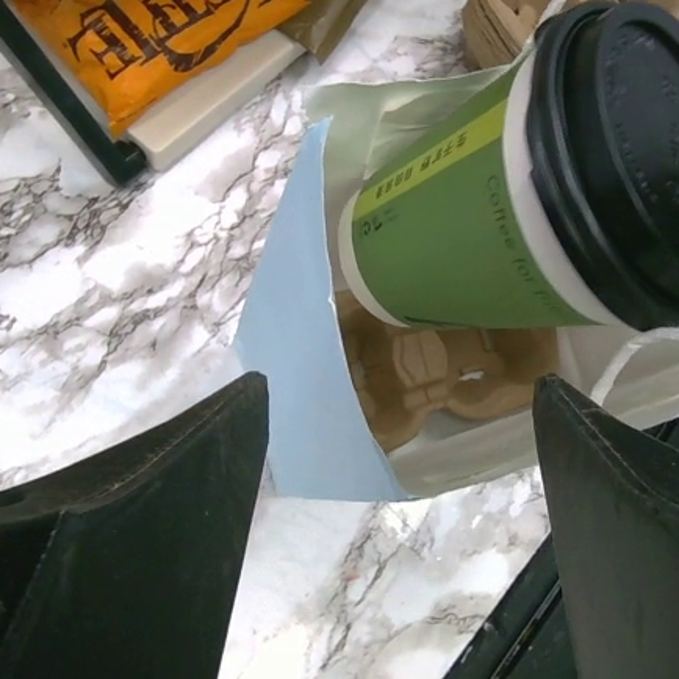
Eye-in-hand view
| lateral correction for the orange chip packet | left |
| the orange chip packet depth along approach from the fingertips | 30.5cm |
